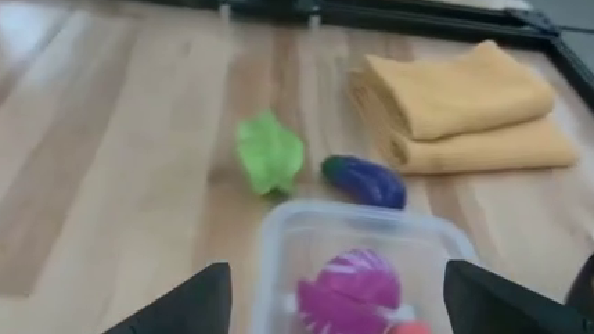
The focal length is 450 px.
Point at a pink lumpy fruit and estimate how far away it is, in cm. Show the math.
Pixel: (345, 301)
Edges: (307, 328), (396, 274)
Size in pixels = sqrt((396 - 307)^2 + (328 - 274)^2) = 104 px
Real size ≈ 5.8 cm
Depth = focal length * real size / size in pixels = 450 * 5.8 / 104 = 25.1 cm
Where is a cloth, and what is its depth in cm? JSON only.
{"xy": [471, 93], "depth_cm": 41.8}
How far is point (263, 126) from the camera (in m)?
0.334
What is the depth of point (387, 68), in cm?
40.5
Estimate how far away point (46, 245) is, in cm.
28.5
